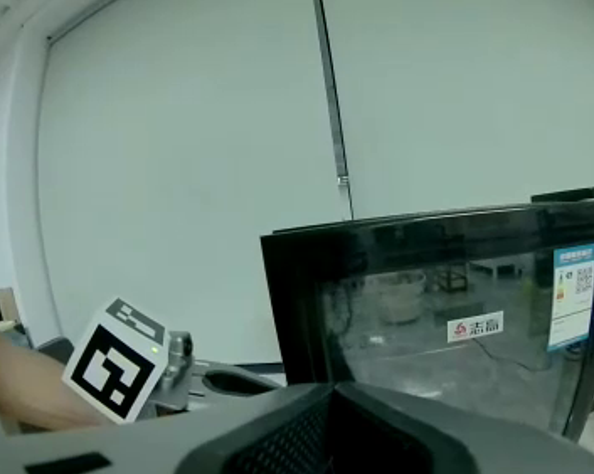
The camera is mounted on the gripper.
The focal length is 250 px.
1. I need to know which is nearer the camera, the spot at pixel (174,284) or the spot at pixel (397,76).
The spot at pixel (397,76), by the look of it.
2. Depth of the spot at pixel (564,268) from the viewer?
Somewhere near 16.3 cm.
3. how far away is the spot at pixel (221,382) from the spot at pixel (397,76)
About 108.9 cm.
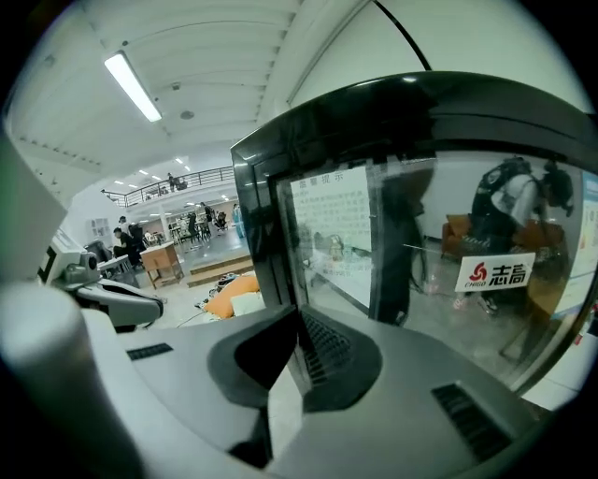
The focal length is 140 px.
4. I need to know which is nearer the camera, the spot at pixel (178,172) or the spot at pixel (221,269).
The spot at pixel (221,269), by the look of it.
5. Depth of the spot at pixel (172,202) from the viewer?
Somewhere near 557.7 cm.
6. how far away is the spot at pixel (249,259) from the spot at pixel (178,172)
About 631.4 cm.
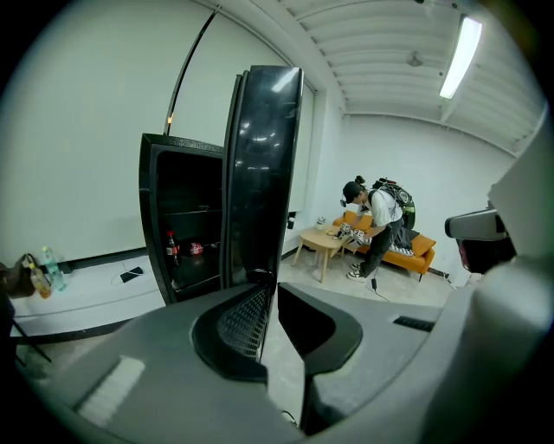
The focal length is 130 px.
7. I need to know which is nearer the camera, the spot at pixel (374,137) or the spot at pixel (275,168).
The spot at pixel (275,168), by the look of it.
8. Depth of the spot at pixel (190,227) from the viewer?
Somewhere near 54.6 cm.
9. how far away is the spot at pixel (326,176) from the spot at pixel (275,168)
About 216.3 cm.
